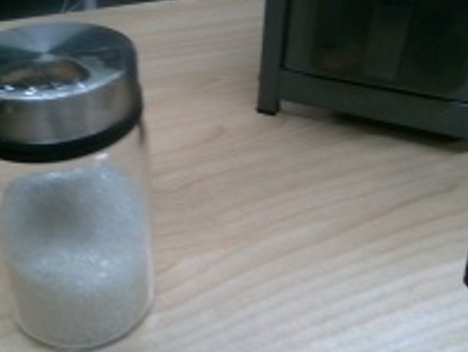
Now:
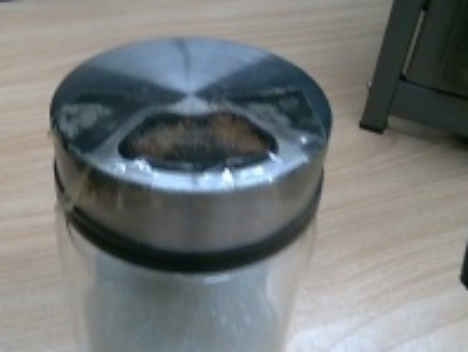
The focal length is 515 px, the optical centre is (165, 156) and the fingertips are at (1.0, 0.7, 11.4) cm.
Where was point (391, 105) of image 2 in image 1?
[277, 90]
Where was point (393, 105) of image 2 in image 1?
[279, 90]
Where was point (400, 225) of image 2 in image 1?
[278, 181]
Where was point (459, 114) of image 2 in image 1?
[329, 93]
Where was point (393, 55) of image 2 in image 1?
[273, 49]
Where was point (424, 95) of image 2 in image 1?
[301, 80]
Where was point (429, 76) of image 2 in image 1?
[301, 64]
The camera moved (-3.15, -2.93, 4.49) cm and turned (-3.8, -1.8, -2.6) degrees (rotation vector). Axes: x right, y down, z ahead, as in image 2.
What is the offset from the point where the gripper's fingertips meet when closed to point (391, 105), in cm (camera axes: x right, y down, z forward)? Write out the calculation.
In image 1: (277, 90)
Lens distortion: small
With the camera's turn undone = (277, 90) rotated by (3.8, 1.8, 2.6) degrees = (299, 60)
Disparity in x = 299 - 391 = -92 px
Pixels from centre = 299 - 165 = 134 px
Depth = (focal length * move right - pixels from centre * move ahead) / disparity = (515 * (-3.15) - 134 * 4.49) / (-92) = (-1622.25 - 601.66) / (-92) = -2223.91 / (-92) = 24.2 cm
Right of the camera = (x - centre x) * depth / focal length = (391 - 165) * 24.2 / 515 = 10.6 cm
Down from the camera = (y - centre y) * depth / focal length = (105 - 156) * 24.2 / 515 = -2.4 cm
Offset = (right, down, depth) - fingertips = (10.6, -2.4, 24.2) - (1.0, 0.7, 11.4) = (9.6, -3.1, 12.8) cm
Would the fingertips close on that exact spot? no
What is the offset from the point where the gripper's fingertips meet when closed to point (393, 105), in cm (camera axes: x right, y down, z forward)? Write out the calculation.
In image 1: (279, 90)
Lens distortion: small
With the camera's turn undone = (279, 90) rotated by (3.8, 1.8, 2.6) degrees = (301, 60)
Disparity in x = 301 - 393 = -92 px
Pixels from centre = 301 - 165 = 136 px
Depth = (focal length * move right - pixels from centre * move ahead) / disparity = (515 * (-3.15) - 136 * 4.49) / (-92) = (-1622.25 - 610.64) / (-92) = -2232.89 / (-92) = 24.3 cm
Right of the camera = (x - centre x) * depth / focal length = (393 - 165) * 24.3 / 515 = 10.8 cm
Down from the camera = (y - centre y) * depth / focal length = (105 - 156) * 24.3 / 515 = -2.4 cm
Offset = (right, down, depth) - fingertips = (10.8, -2.4, 24.3) - (1.0, 0.7, 11.4) = (9.8, -3.1, 12.9) cm
Would the fingertips close on that exact spot? no
